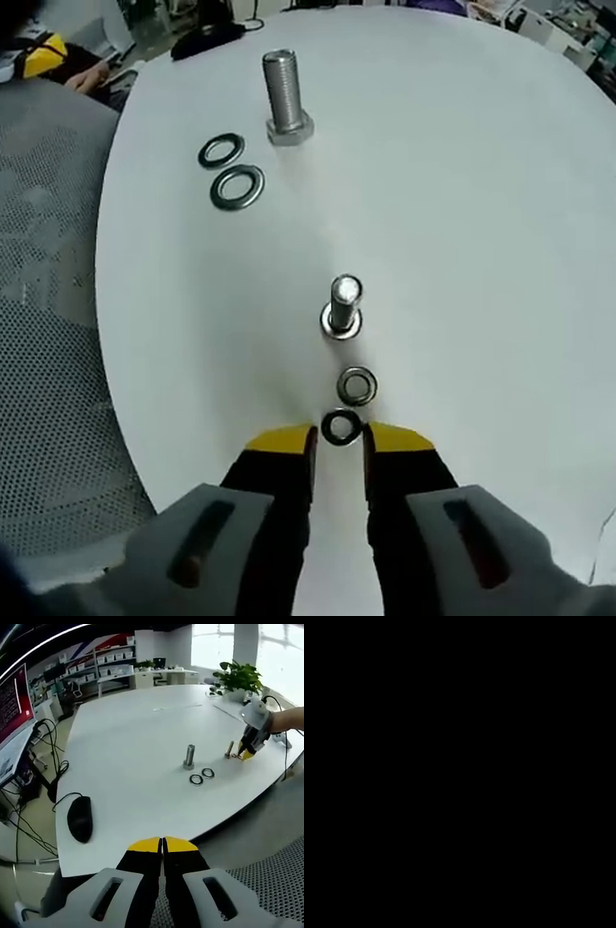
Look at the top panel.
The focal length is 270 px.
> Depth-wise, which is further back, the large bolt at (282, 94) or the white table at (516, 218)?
The white table.
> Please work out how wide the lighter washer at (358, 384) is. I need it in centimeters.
About 2.0 centimeters.
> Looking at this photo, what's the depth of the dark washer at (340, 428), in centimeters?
About 12.7 centimeters.
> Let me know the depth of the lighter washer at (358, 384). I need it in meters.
About 0.131 meters.
